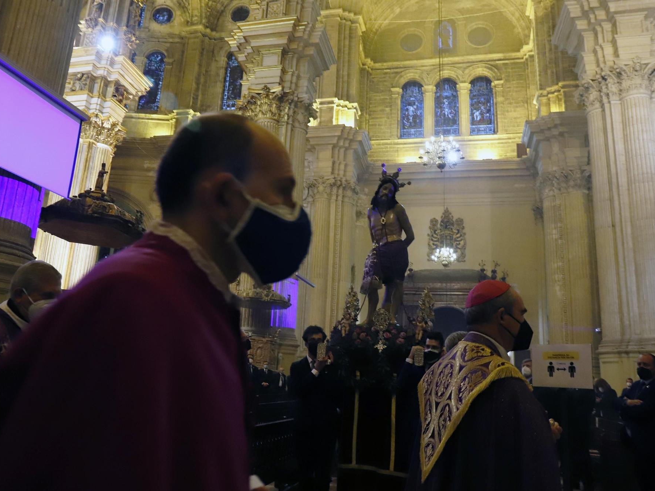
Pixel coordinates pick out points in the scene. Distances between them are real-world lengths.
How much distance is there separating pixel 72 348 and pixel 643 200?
12.4 metres

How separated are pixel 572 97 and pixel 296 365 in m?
15.3

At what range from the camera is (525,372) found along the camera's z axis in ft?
25.4

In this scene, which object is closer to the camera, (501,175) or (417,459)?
(417,459)

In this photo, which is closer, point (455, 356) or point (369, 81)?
point (455, 356)

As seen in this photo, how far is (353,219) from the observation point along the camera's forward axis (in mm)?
19545

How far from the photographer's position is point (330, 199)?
1823 centimetres

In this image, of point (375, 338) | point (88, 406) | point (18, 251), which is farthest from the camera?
point (375, 338)

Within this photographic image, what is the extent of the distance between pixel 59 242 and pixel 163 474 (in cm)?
1504

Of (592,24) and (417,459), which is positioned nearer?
(417,459)

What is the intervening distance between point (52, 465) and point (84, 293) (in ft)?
0.76

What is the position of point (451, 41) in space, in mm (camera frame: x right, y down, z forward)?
(5491, -9070, 22708)

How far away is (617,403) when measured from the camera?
6.06m

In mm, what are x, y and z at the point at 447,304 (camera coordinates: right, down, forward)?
(4441, 2192, 18930)

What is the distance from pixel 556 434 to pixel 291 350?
9085mm

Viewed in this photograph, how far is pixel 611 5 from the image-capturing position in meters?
11.8

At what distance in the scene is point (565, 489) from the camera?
14.3ft

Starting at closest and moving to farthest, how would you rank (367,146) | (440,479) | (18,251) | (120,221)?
(440,479) < (18,251) < (120,221) < (367,146)

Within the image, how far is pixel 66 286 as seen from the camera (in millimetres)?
13841

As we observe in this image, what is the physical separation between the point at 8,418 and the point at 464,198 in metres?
20.7

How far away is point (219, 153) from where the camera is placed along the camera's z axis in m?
1.02

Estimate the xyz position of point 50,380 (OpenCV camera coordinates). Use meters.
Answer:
(-0.38, 0.18, 0.70)

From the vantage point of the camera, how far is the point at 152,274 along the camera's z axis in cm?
81
